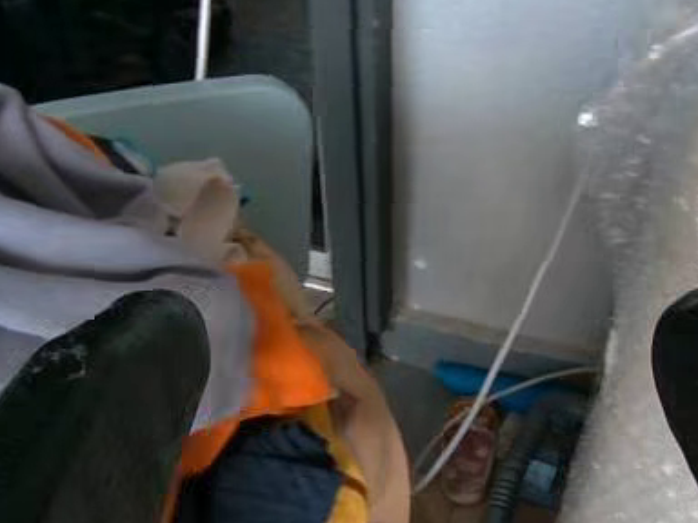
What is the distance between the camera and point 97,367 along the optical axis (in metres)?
0.075

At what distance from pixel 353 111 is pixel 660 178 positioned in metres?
0.700

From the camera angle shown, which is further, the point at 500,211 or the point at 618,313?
the point at 500,211

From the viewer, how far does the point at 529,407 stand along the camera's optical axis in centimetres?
104.4

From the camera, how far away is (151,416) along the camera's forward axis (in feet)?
0.280

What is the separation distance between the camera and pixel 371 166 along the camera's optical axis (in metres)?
0.989

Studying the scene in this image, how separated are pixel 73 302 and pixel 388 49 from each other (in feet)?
2.431

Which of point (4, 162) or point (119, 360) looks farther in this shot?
point (4, 162)

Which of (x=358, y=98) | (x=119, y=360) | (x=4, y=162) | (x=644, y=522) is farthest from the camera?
(x=358, y=98)

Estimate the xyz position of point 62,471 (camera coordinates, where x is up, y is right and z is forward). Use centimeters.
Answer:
(-1.8, -2.4, 6.3)

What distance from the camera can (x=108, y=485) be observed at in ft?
0.234

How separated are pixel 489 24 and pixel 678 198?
25.53 inches

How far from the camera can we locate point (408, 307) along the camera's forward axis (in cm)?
117.8

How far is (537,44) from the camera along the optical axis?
2.813 ft

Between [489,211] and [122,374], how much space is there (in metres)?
0.956

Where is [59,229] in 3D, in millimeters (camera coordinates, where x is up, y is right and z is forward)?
(10, -96, 252)

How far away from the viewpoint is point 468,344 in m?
1.123

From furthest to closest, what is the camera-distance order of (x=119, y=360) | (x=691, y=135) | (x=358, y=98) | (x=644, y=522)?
(x=358, y=98) → (x=644, y=522) → (x=691, y=135) → (x=119, y=360)

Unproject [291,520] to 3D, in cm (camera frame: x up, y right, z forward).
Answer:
(-11.4, -2.5, 32.4)

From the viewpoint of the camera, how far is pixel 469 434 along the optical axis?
1048 millimetres

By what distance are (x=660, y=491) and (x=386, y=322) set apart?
85.4 cm

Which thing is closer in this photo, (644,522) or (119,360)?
(119,360)
